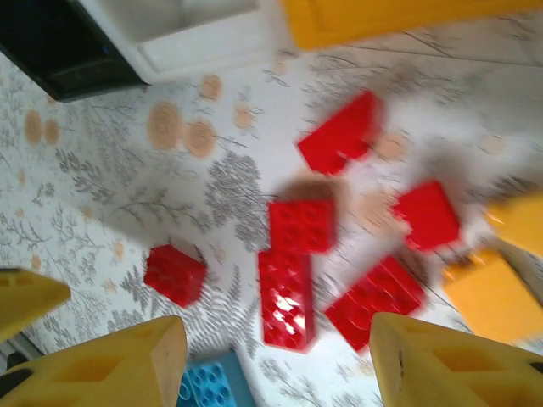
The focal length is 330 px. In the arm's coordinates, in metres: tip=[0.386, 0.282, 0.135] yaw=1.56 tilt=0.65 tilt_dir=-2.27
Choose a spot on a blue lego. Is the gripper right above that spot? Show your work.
Blue lego: pixel (215, 381)
Going straight down, the gripper lands at: (377, 253)
Offset right in the image ≈ -0.111 m
Offset up in the image ≈ -0.101 m
Image right, in the arm's axes = (cos(yaw), sin(yaw)) = (cos(1.56), sin(1.56)) = (0.011, 1.000)
Image up, in the arm's axes = (-sin(yaw), cos(yaw)) = (-1.000, 0.011)
Move = offset right × image right + offset up × image up = -0.111 × (0.011, 1.000) + (-0.101) × (-1.000, 0.011) = (0.100, -0.112) m
Goal = tip + move = (0.386, 0.282) + (0.100, -0.112) = (0.486, 0.170) m
Distance to move = √(0.100² + (-0.112)²) = 0.150 m
Lined up (within 0.02 m)? 0.150 ≥ 0.02, so no
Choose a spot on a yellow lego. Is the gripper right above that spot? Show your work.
Yellow lego: pixel (498, 307)
Going straight down, the gripper lands at: (377, 253)
Offset right in the image ≈ 0.060 m
Offset up in the image ≈ -0.017 m
Image right, in the arm's axes = (cos(yaw), sin(yaw)) = (cos(1.56), sin(1.56)) = (0.011, 1.000)
Image up, in the arm's axes = (-sin(yaw), cos(yaw)) = (-1.000, 0.011)
Move = offset right × image right + offset up × image up = 0.060 × (0.011, 1.000) + (-0.017) × (-1.000, 0.011) = (0.018, 0.060) m
Goal = tip + move = (0.386, 0.282) + (0.018, 0.060) = (0.404, 0.342) m
Distance to move = √(0.018² + 0.060²) = 0.063 m
Lined up (within 0.02 m)? 0.063 ≥ 0.02, so no
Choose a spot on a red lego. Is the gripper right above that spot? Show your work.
Red lego: pixel (387, 290)
Going straight down, the gripper lands at: (377, 253)
Offset right in the image ≈ 0.011 m
Offset up in the image ≈ -0.014 m
Image right, in the arm's axes = (cos(yaw), sin(yaw)) = (cos(1.56), sin(1.56)) = (0.011, 1.000)
Image up, in the arm's axes = (-sin(yaw), cos(yaw)) = (-1.000, 0.011)
Move = offset right × image right + offset up × image up = 0.011 × (0.011, 1.000) + (-0.014) × (-1.000, 0.011) = (0.014, 0.011) m
Goal = tip + move = (0.386, 0.282) + (0.014, 0.011) = (0.400, 0.293) m
Distance to move = √(0.014² + 0.011²) = 0.018 m
Lined up (within 0.02 m)? 0.018 < 0.02, so yes
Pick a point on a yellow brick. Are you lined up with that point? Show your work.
Yellow brick: pixel (515, 220)
Going straight down, the gripper lands at: (377, 253)
Offset right in the image ≈ 0.065 m
Offset up in the image ≈ 0.026 m
Image right, in the arm's axes = (cos(yaw), sin(yaw)) = (cos(1.56), sin(1.56)) = (0.011, 1.000)
Image up, in the arm's axes = (-sin(yaw), cos(yaw)) = (-1.000, 0.011)
Move = offset right × image right + offset up × image up = 0.065 × (0.011, 1.000) + 0.026 × (-1.000, 0.011) = (-0.025, 0.065) m
Goal = tip + move = (0.386, 0.282) + (-0.025, 0.065) = (0.361, 0.347) m
Distance to move = √((-0.025)² + 0.065²) = 0.070 m
Lined up (within 0.02 m)? 0.070 ≥ 0.02, so no
